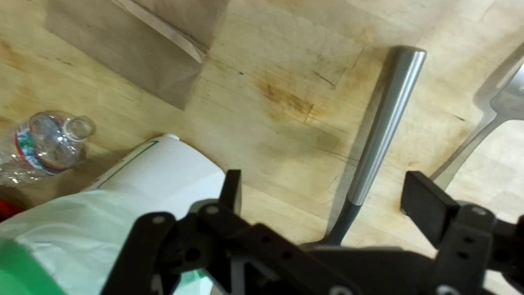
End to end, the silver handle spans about 160 mm.
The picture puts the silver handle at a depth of 270 mm.
